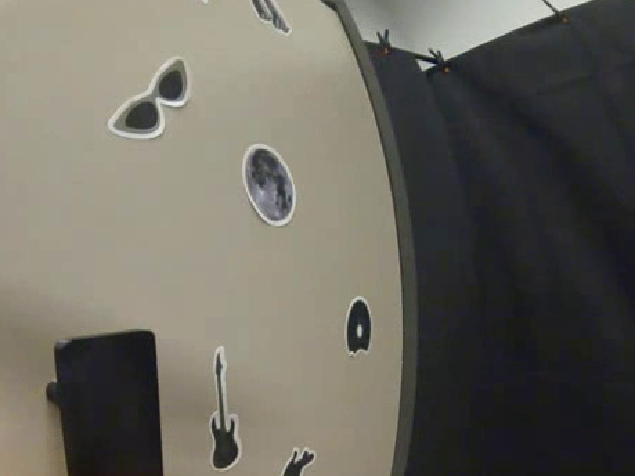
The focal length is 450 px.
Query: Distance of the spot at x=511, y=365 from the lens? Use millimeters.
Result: Estimated at 997 mm.
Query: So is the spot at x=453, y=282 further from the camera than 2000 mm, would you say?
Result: no
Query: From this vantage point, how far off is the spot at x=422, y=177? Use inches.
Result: Around 42.6 in.
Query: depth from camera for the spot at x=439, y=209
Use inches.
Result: I'd say 42.5 in.
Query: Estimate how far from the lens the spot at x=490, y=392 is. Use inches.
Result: About 39.8 in from the camera.
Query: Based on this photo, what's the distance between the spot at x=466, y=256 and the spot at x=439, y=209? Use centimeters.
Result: Close to 14.3 cm.
